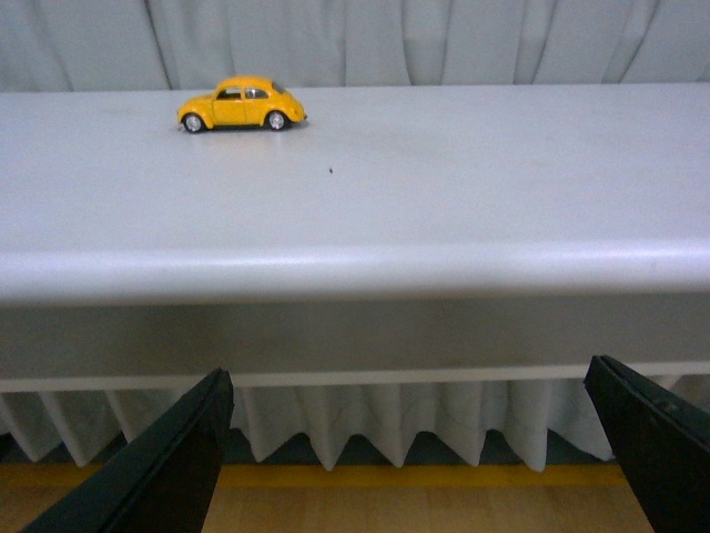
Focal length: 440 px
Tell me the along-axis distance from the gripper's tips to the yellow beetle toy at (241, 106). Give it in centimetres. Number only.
34
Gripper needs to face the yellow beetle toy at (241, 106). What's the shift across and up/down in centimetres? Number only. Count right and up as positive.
[-11, +0]
